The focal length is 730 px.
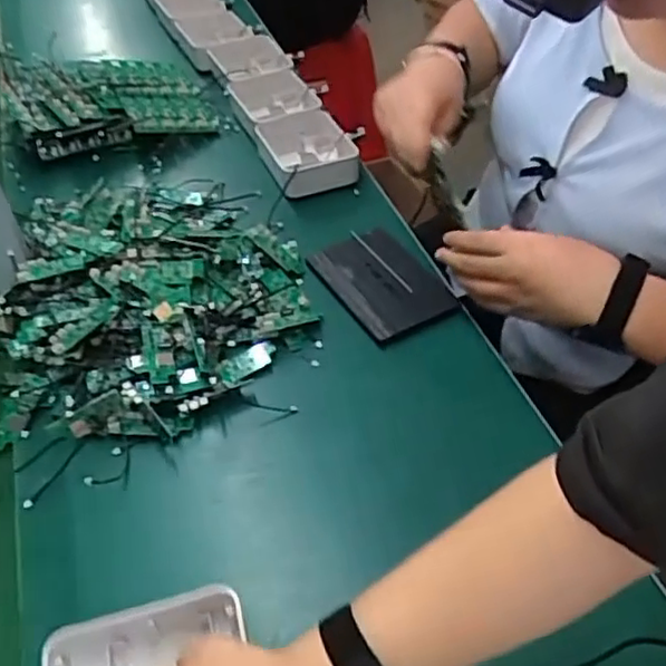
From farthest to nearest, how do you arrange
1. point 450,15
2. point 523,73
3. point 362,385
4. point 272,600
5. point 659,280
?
1. point 450,15
2. point 523,73
3. point 362,385
4. point 659,280
5. point 272,600

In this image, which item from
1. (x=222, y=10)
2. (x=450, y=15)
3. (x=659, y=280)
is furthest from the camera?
(x=222, y=10)

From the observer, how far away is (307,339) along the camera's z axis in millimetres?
697

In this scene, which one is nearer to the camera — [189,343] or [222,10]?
[189,343]

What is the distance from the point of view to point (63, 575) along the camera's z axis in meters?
0.549

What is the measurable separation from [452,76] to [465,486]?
0.414 metres

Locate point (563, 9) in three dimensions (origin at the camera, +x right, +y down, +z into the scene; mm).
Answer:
(144, -202, 447)

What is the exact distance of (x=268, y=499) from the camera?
594 mm

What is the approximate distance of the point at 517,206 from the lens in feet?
2.500

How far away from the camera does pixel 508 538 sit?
0.392 metres

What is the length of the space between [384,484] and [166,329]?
236mm

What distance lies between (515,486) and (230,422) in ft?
0.997

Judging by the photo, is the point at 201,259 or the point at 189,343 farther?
the point at 201,259

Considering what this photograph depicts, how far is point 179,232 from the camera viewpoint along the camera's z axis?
0.756 m

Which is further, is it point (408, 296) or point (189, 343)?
point (408, 296)

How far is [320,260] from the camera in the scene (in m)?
0.772

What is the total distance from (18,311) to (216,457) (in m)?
0.250

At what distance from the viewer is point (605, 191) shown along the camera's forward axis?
64.8cm

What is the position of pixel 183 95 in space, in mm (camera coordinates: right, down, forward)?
(-203, -322, 973)

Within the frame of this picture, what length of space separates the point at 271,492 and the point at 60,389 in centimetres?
21.5

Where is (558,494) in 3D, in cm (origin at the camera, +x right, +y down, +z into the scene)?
(11.9, 8.5, 38.6)

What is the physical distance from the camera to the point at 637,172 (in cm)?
62.8

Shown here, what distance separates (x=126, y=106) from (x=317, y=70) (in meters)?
0.752
